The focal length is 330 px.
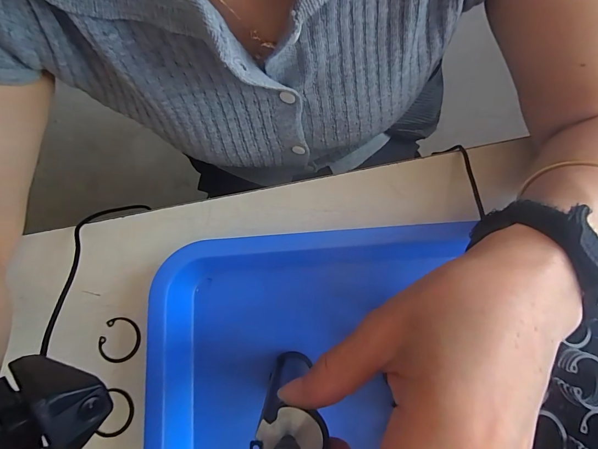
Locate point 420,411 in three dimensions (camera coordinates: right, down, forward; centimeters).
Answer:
(3.6, 5.6, 9.8)

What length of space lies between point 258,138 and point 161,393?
207 mm

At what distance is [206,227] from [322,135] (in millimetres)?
130

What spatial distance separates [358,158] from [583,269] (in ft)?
0.96

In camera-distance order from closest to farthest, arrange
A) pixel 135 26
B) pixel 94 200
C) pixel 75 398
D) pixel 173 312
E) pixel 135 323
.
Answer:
pixel 75 398 < pixel 135 26 < pixel 173 312 < pixel 135 323 < pixel 94 200

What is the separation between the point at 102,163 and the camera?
3.415 ft

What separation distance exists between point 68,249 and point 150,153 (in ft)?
3.24

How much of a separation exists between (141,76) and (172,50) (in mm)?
26

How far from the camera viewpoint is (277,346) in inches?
10.65

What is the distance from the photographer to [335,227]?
293 millimetres

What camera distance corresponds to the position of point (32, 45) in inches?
6.89

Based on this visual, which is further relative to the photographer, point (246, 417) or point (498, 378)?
point (246, 417)

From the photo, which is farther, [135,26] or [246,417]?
[246,417]

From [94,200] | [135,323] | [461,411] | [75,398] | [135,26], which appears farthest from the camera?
[94,200]

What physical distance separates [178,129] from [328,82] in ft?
0.39

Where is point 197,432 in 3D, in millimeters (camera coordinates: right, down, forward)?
(-78, 159, 249)

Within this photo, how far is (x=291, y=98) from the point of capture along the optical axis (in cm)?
22.9

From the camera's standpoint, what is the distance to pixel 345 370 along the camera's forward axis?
135 millimetres

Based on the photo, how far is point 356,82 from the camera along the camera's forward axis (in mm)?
226

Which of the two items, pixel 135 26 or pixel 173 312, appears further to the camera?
pixel 173 312

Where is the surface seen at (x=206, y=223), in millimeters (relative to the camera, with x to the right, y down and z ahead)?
(-84, -1, 295)

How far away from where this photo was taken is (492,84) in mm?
1022

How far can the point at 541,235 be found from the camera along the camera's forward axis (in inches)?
5.51
